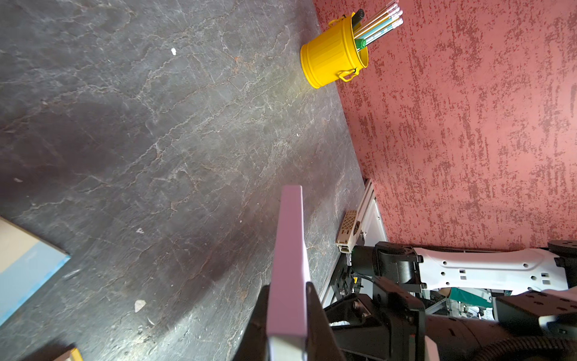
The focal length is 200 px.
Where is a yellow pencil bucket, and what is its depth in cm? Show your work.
Location: (331, 59)
Edge pixels: (302, 68), (354, 44)
Size in the image = sqrt((354 - 302)^2 + (68 - 44)^2) = 57 px
Real size: about 11.2 cm
Depth = focal length * real size / size in the image = 200 * 11.2 / 57 = 39.3 cm
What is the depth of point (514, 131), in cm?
48.3
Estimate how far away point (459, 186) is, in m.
0.594
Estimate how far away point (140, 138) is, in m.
0.192
